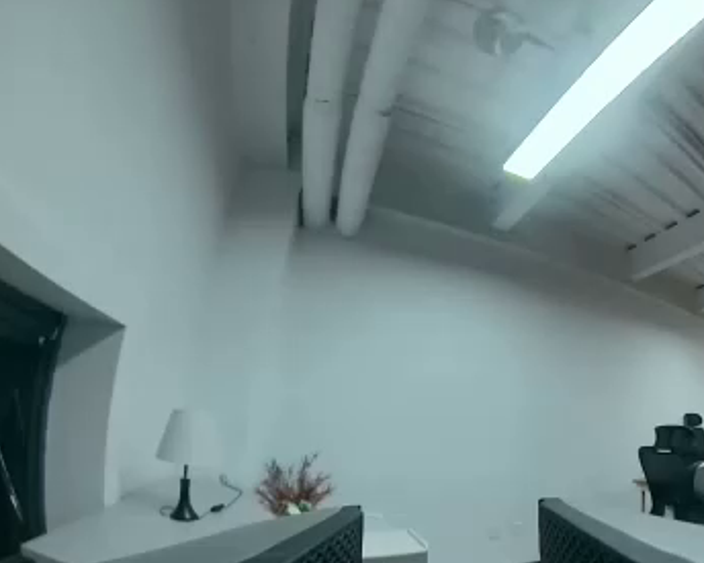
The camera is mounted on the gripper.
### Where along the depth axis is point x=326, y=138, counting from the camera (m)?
Roughly 1.49 m.

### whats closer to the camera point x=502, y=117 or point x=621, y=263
The nearer one is point x=502, y=117.

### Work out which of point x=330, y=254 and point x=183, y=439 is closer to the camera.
Point x=183, y=439 is nearer.

